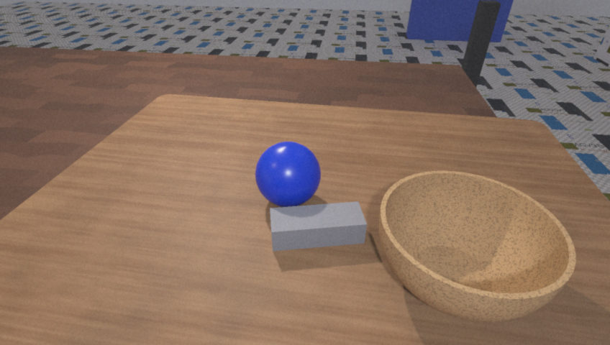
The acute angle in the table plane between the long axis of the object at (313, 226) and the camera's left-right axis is 7°.
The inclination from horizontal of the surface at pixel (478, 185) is 88°.
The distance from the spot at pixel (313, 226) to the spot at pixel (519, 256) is 144 millimeters.
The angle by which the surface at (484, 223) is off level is 57°.
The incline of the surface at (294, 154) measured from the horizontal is 23°.
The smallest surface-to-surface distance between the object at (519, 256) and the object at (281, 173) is 63 millimeters.
